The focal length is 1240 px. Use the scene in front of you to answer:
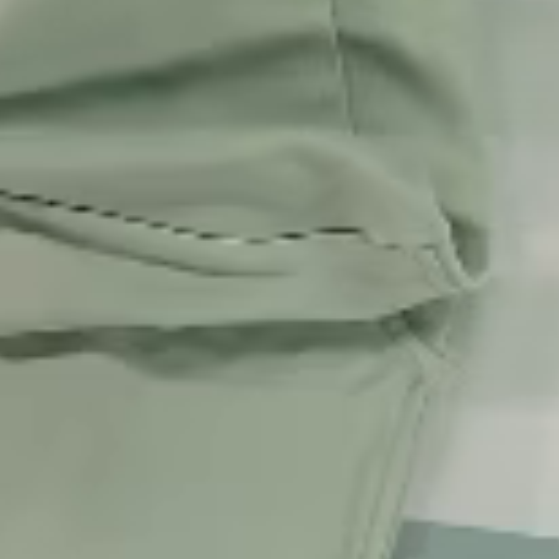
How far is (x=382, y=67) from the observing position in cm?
37.5

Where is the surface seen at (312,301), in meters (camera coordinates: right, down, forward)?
(0.010, 0.007, 0.395)

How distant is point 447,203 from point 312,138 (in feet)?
0.147

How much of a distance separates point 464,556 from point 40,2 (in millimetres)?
215

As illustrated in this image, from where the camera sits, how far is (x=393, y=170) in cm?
37.4

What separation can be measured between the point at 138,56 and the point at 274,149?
1.95 inches

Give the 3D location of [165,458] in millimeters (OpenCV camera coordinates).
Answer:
(-39, 61, 422)

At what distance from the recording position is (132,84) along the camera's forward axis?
393 millimetres

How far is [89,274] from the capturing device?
416 millimetres

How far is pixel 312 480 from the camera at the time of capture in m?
0.409

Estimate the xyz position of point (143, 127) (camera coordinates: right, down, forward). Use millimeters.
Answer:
(-42, -46, 396)

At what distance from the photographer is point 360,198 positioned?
0.376 metres

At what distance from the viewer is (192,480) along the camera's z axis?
1.381ft

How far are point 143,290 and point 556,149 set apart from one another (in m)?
0.138

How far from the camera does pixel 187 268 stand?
40.7 centimetres

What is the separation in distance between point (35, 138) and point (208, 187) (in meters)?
0.059

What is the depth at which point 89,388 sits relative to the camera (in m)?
0.425

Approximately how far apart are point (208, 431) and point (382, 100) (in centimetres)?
12.3
